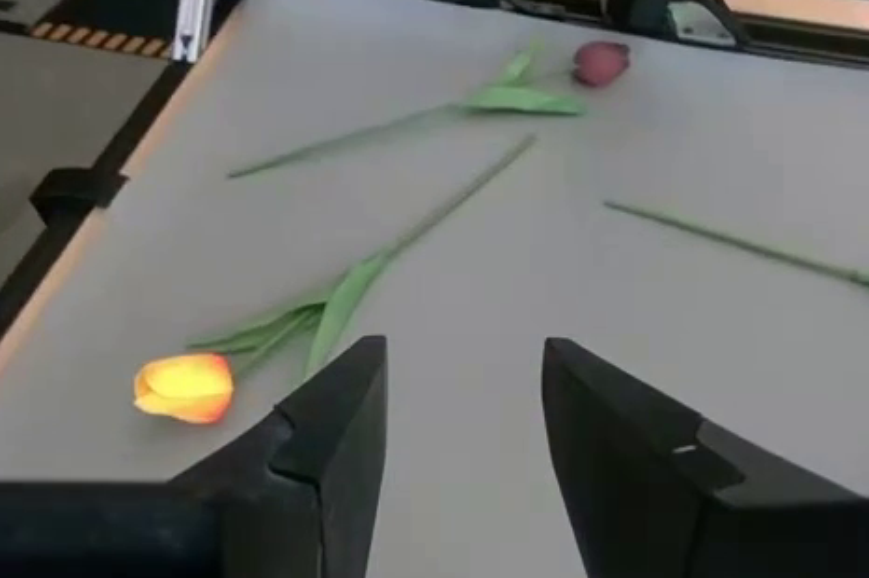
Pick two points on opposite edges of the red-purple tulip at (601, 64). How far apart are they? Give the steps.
Real size ≈ 4.4 cm
Opposite edges: (573, 64), (629, 64)
Size in pixels = 629 − 573 = 56 px
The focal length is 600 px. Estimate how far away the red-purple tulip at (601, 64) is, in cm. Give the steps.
Depth = focal length × real size ÷ size in pixels = 600 × 4.4 ÷ 56 = 47.1 cm
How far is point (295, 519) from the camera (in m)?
0.050
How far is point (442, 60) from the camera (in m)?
0.492
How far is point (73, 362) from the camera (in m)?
0.303
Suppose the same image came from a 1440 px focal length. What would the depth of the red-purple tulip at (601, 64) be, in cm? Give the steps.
Depth = focal length × real size ÷ size in pixels = 1440 × 4.4 ÷ 56 = 113.1 cm
